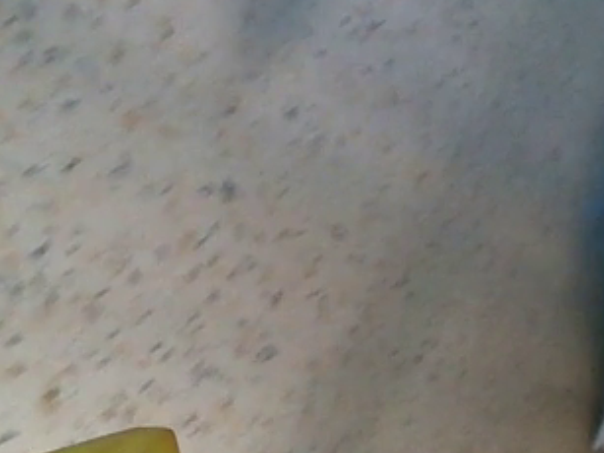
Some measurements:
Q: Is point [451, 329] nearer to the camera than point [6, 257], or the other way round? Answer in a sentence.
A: Point [6, 257] is nearer.
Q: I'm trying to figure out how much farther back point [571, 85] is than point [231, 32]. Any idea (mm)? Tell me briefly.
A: Around 168 millimetres, I think.
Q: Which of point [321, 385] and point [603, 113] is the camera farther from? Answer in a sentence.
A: Point [603, 113] is the more distant one.
